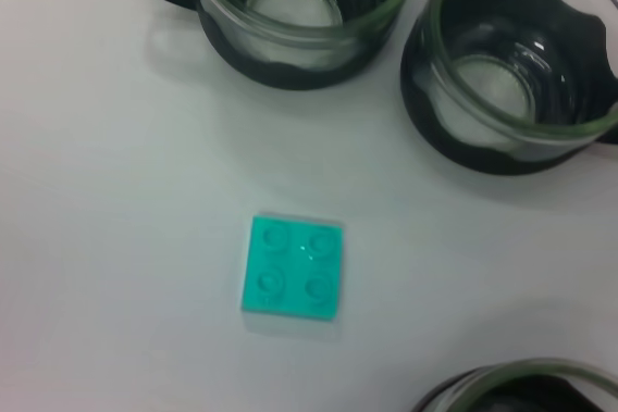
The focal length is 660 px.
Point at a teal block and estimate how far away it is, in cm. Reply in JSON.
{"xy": [292, 266], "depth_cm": 22.4}
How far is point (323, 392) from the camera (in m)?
0.22
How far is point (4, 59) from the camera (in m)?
0.25
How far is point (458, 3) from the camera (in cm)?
24.1
